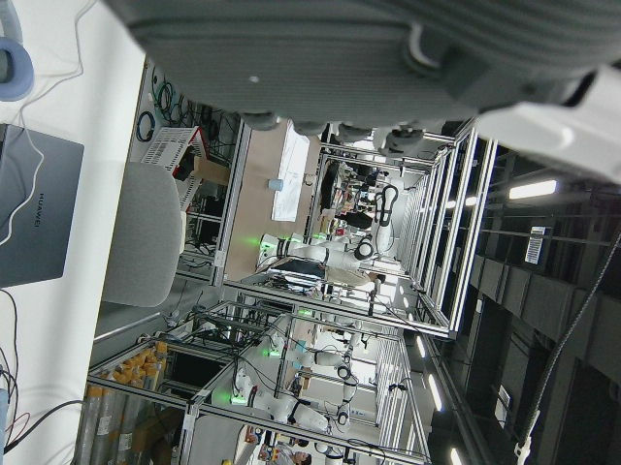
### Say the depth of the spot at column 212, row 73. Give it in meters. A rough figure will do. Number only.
0.11

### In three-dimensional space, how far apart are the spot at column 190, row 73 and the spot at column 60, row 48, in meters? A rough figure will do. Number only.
0.99

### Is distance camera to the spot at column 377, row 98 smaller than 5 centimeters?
no

